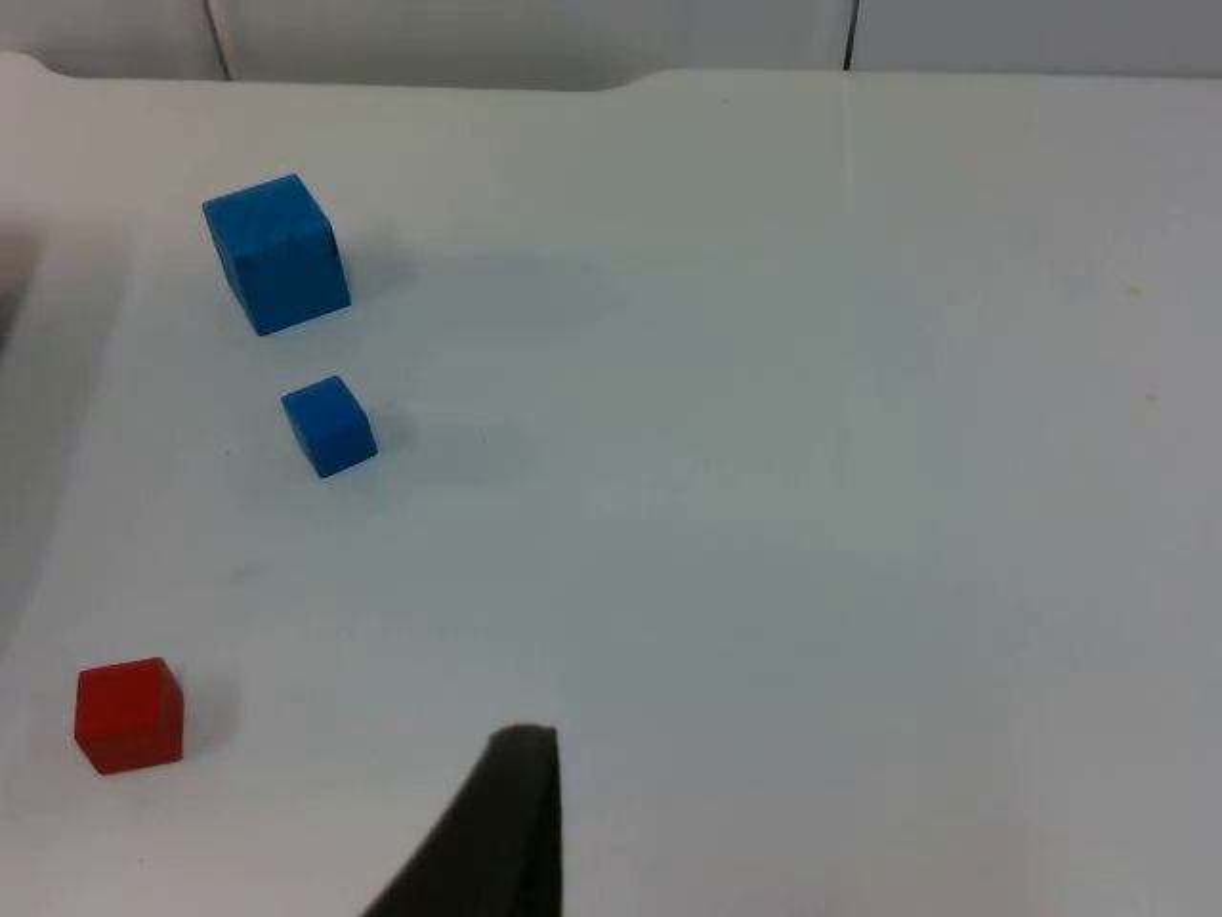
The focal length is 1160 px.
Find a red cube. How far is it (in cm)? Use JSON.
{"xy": [130, 717], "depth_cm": 41.3}
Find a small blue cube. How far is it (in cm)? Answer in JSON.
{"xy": [327, 425], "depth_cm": 50.7}
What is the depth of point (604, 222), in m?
0.64
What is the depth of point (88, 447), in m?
0.54
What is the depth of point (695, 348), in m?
0.57
